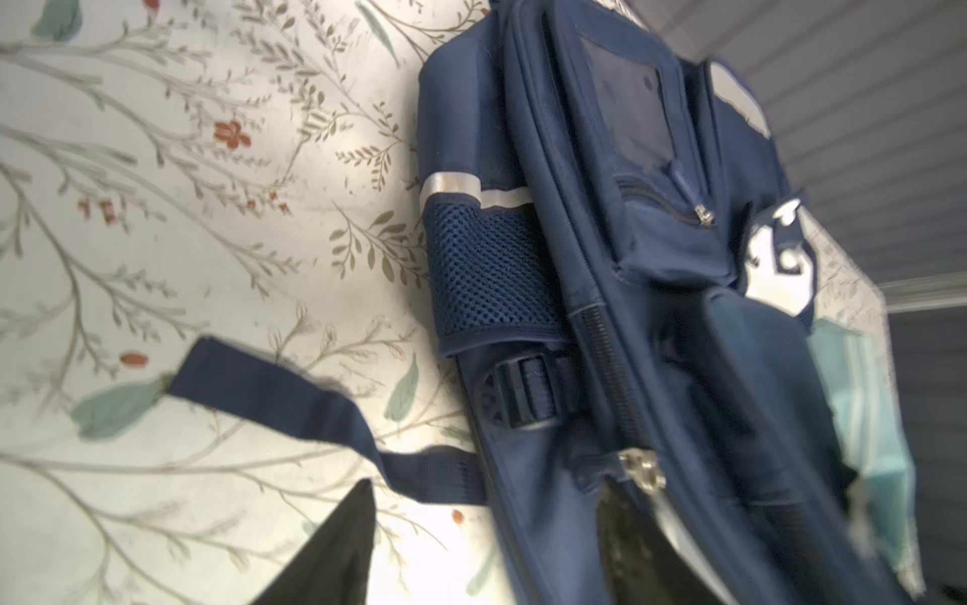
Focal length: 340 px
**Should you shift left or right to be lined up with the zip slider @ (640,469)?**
right

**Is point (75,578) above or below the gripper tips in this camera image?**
below

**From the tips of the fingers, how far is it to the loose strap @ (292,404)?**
10.8 centimetres

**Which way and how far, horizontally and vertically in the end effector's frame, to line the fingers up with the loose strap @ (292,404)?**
left by 8.7 centimetres and down by 2.2 centimetres

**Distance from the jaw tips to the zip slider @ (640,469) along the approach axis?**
2.2 centimetres

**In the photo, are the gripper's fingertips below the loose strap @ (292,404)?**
yes

